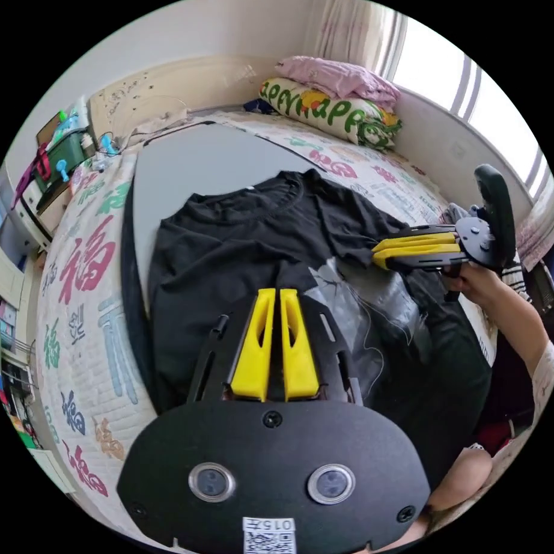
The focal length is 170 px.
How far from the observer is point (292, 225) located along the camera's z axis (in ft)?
0.98

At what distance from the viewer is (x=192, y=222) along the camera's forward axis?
28.4cm

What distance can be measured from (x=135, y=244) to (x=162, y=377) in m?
0.26

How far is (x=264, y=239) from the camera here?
0.908 feet

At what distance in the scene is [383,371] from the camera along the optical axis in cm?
18.6

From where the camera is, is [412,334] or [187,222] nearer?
[412,334]

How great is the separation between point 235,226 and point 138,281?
19.3cm

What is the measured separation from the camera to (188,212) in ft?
0.95

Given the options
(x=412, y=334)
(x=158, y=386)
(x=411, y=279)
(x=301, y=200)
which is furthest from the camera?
(x=301, y=200)

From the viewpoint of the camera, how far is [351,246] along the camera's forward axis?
0.938 ft

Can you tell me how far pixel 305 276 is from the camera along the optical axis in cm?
24.6

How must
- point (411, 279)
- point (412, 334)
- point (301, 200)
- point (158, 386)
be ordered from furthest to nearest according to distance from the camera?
point (301, 200)
point (411, 279)
point (412, 334)
point (158, 386)

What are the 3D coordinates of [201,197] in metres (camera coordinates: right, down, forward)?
(-0.157, -0.167, 0.312)

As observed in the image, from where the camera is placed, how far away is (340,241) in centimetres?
29.0

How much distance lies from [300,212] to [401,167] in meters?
1.12

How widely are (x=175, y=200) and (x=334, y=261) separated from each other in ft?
1.22

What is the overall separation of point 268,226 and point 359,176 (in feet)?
1.51

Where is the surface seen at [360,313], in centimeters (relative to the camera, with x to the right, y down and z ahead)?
(12.2, 5.3, 22.5)

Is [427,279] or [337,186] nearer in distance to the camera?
[427,279]

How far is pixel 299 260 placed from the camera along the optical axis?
0.853ft

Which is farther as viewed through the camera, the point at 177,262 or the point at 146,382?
the point at 177,262

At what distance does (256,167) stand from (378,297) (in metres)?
0.44

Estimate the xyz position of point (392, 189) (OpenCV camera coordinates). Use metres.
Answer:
(0.451, -0.350, 0.520)
